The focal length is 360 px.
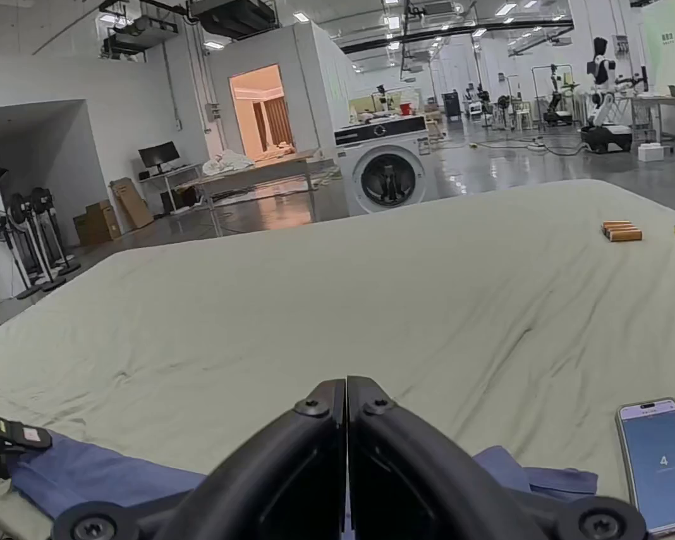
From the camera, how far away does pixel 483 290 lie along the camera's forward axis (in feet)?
1.97

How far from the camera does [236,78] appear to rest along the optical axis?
264.05 inches

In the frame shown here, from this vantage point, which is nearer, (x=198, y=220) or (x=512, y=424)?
(x=512, y=424)

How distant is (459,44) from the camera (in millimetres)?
6982

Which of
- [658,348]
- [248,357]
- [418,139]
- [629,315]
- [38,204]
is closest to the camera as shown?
[658,348]

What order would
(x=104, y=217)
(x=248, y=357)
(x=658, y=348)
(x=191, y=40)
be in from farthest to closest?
(x=191, y=40)
(x=104, y=217)
(x=248, y=357)
(x=658, y=348)

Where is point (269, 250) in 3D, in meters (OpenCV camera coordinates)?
(-0.205, -0.056, 1.072)

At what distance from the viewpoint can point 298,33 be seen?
6.11 m

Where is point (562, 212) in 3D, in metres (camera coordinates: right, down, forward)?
(0.601, -0.138, 0.827)

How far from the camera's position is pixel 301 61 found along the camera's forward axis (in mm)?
6320

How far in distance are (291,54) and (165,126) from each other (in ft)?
9.64

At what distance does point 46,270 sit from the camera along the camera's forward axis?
3.55 meters

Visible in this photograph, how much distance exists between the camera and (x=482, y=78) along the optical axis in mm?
7093

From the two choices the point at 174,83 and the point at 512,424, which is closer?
the point at 512,424

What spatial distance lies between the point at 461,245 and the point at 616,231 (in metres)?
0.36

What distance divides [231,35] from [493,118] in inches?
235.84

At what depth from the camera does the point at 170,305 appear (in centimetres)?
82.7

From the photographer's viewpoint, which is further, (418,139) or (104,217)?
(104,217)

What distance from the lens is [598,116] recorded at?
3636 mm

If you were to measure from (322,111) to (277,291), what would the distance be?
6711mm

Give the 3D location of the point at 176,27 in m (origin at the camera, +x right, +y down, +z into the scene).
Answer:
(-3.250, -4.618, 5.480)

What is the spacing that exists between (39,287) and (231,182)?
3.18 m

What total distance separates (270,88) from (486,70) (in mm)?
5046
